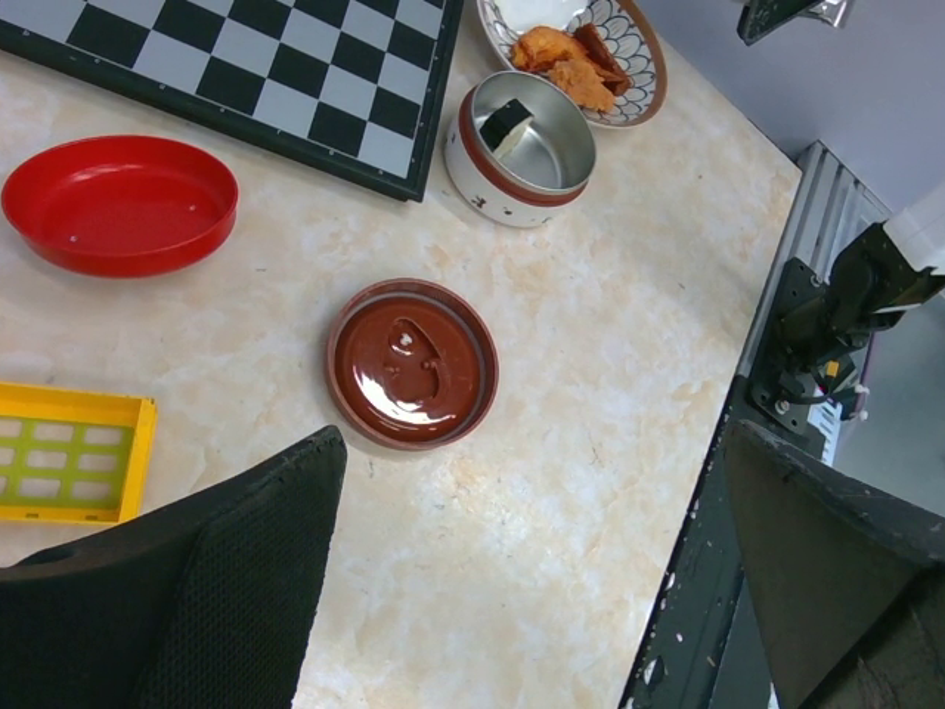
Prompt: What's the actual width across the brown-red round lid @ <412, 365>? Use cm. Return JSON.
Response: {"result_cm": 11.6}

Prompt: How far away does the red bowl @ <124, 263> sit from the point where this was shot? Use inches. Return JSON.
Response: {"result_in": 12.6}

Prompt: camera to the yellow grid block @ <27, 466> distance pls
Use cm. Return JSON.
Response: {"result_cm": 31.8}

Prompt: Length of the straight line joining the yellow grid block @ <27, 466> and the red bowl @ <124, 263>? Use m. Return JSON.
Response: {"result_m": 0.113}

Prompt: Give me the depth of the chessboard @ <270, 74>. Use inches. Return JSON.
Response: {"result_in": 17.1}

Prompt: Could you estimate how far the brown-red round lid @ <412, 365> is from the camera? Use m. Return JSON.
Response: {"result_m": 0.433}

